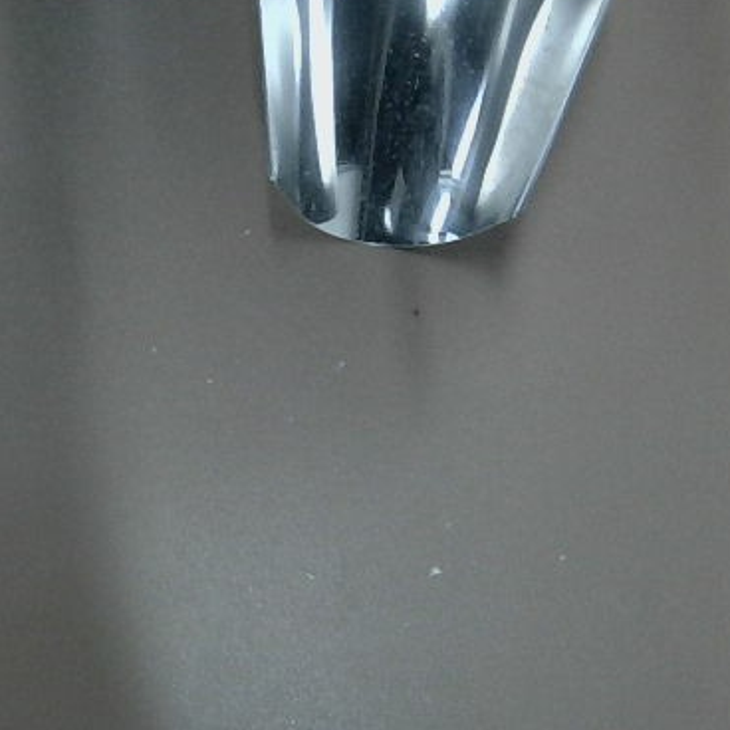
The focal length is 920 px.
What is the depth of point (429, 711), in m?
0.291
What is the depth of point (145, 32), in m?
0.263
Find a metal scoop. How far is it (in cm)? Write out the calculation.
Position in the image: (451, 66)
Opposite edges: (262, 77), (578, 77)
Apparent size = 578 − 262 = 316 px
Real size ≈ 8.4 cm
Distance from the camera = focal length × real size / apparent size = 920 × 8.4 / 316 = 24.5 cm
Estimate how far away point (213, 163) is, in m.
0.268
